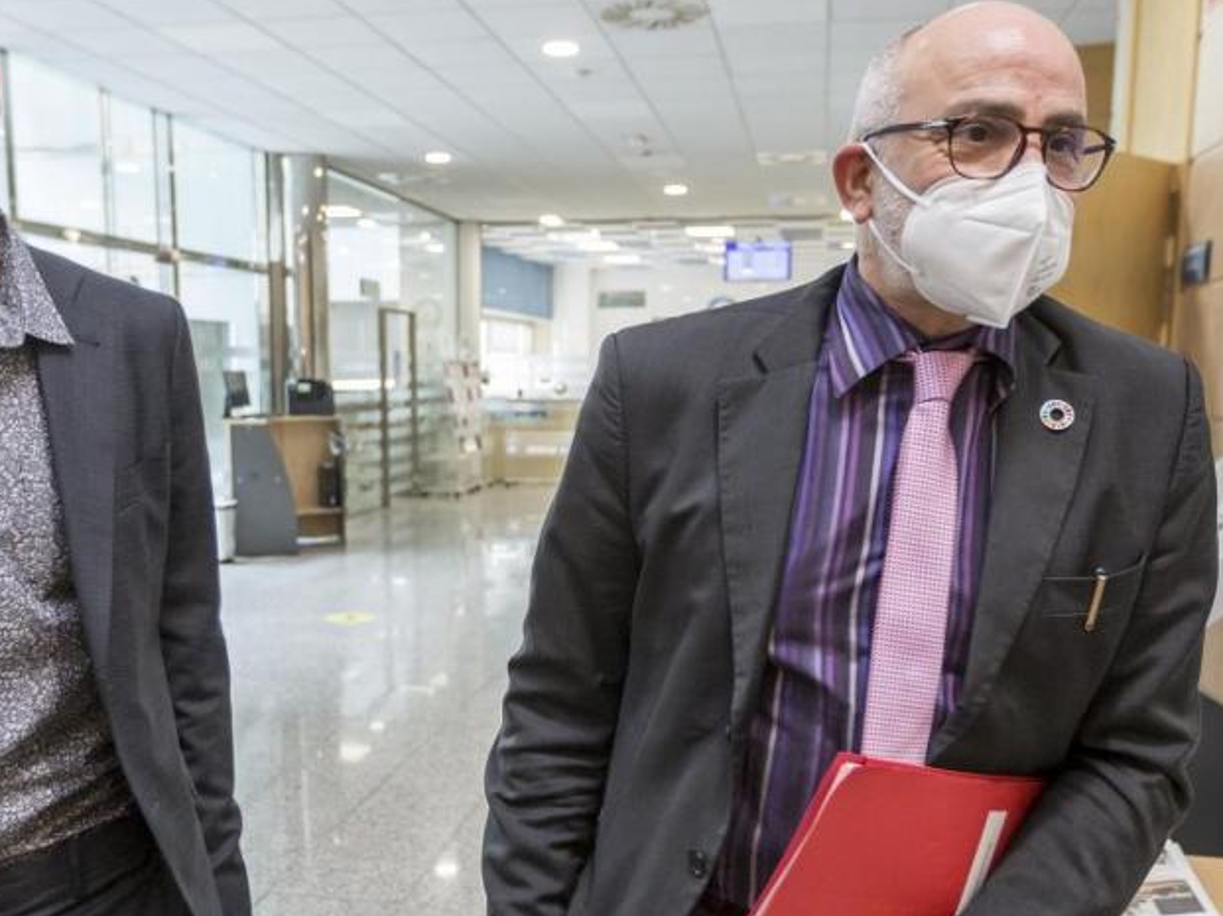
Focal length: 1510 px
Input: The spot at pixel (x=891, y=694) — depth?
A) 1.739 metres
B) 0.953 metres
C) 3.175 metres
Output: B
Input: If I'm looking through this camera, how far away is the red document folder @ (x=869, y=875)?
A) 0.890 metres
B) 1.807 metres
Output: A
Input: dist the white ffp2 face mask @ (x=983, y=241) to the spot at pixel (x=989, y=611)?
A) 0.465 metres
B) 0.230 metres
Output: B
Input: what depth is the eyeglasses @ (x=1007, y=146) at
A) 0.252 metres
B) 0.489 metres
C) 0.950 metres
D) 0.130 metres
Output: C
Input: Give me the range from the camera to the white ffp2 face mask @ (x=983, y=241).
A) 0.934 metres
B) 1.345 metres
Output: A
Input: Please tell me the depth of the spot at pixel (x=796, y=694) as seen from the camera.
A) 0.231 metres
B) 0.476 metres
C) 0.112 metres
D) 0.981 metres
Output: D
